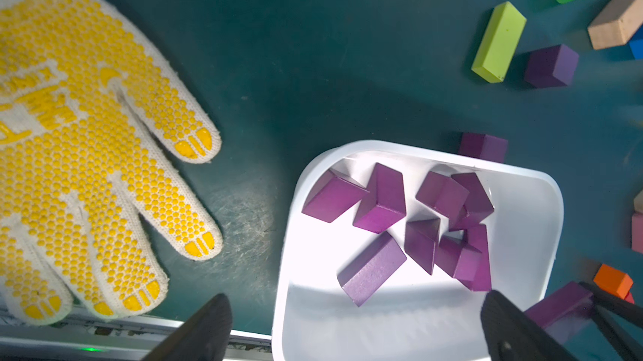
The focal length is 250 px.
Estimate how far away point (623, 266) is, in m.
0.41
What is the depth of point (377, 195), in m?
0.20
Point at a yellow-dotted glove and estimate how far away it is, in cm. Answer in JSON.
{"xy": [77, 129], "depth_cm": 14.7}
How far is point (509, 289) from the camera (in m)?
0.25
